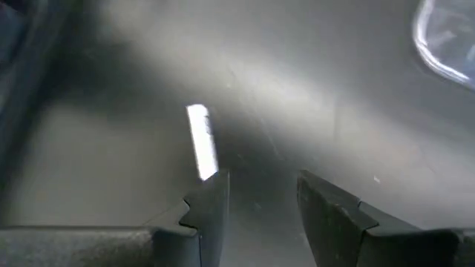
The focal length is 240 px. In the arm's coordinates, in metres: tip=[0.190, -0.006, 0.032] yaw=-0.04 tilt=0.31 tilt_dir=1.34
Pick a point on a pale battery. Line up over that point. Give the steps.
Pale battery: at (200, 141)
Spot straight below the gripper: (252, 163)
Error right in the image ≈ -0.032 m
Error up in the image ≈ 0.014 m
Image right, in the arm's axes = (cos(yaw), sin(yaw)) = (cos(-0.04), sin(-0.04)) = (0.999, -0.040)
Image up, in the arm's axes = (-sin(yaw), cos(yaw)) = (0.040, 0.999)
Move = error right × image right + error up × image up = -0.032 × (0.999, -0.040) + 0.014 × (0.040, 0.999) = (-0.031, 0.015) m
New position = tip + move = (0.190, -0.006) + (-0.031, 0.015) = (0.159, 0.009) m
Distance to move = √((-0.031)² + 0.015²) = 0.034 m
Already lined up (within 0.02 m)? 0.034 ≥ 0.02, so no
